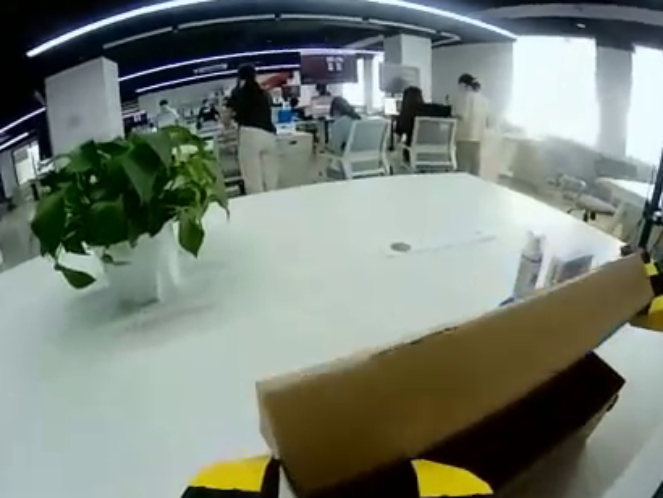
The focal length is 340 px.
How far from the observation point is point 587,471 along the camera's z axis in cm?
20.6

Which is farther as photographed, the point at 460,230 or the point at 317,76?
the point at 317,76

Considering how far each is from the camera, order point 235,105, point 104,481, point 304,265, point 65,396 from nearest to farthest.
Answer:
1. point 104,481
2. point 65,396
3. point 304,265
4. point 235,105

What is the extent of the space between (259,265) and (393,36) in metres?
6.181

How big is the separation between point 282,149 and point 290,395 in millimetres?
3001

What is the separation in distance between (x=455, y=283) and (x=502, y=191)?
0.742 meters

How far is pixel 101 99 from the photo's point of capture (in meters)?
3.939

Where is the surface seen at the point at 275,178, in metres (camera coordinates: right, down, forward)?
(-0.482, -0.618, 2.906)

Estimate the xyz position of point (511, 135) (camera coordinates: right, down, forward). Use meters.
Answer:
(2.509, -1.718, 4.193)

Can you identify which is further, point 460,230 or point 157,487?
point 460,230

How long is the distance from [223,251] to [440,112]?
312.2 centimetres

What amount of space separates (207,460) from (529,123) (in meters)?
5.438

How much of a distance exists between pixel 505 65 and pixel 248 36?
4.396 metres

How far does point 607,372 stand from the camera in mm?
223

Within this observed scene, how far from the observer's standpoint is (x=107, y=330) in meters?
0.460

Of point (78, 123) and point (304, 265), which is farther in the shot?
point (78, 123)

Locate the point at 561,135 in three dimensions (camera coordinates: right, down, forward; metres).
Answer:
(3.150, -1.741, 3.799)

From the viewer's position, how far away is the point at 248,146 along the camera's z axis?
105.57 inches

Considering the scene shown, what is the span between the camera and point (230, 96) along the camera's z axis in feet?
8.440

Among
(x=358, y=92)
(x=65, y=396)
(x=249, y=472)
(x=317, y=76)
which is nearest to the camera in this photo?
(x=249, y=472)

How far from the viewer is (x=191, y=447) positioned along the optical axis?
27.6 cm

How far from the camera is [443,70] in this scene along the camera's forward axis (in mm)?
5478

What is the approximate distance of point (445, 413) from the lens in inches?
4.14
